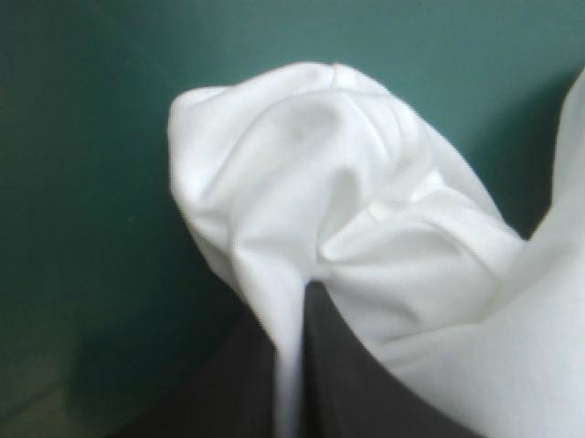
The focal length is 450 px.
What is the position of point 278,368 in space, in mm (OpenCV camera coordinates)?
(-2, 35, 92)

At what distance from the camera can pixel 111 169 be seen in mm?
127

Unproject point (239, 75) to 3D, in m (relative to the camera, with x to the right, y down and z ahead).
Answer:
(-0.014, -0.036, 0.132)

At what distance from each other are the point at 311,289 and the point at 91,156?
71mm

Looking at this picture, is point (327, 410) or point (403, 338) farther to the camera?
point (403, 338)

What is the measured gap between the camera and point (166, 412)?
64 mm

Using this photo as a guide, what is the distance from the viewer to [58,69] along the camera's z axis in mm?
128

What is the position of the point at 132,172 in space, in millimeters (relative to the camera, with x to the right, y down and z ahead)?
(-44, -7, 127)

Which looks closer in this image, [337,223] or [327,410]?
[327,410]

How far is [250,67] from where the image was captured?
13.3 cm

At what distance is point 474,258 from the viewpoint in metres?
0.115

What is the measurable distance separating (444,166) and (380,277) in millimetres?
37

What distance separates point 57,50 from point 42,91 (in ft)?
0.041

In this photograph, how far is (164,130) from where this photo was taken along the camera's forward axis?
12.9 centimetres

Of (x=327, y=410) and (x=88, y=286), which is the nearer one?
(x=327, y=410)

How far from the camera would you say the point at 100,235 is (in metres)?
0.125

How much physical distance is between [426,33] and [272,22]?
1.84 inches

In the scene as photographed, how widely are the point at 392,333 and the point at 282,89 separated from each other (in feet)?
0.234

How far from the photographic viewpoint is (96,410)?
0.394ft

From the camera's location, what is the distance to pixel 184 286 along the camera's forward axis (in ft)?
0.411
